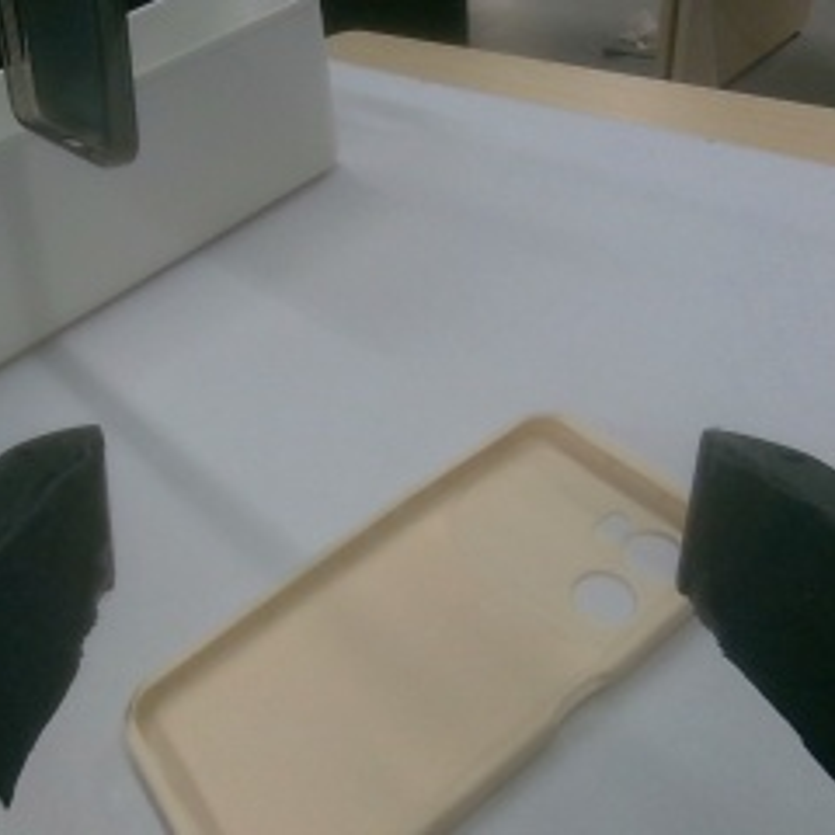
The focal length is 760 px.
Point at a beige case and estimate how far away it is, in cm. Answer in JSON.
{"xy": [356, 711], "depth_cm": 20.5}
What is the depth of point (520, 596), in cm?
22.0
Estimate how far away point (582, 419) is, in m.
0.265
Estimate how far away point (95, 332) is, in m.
0.364
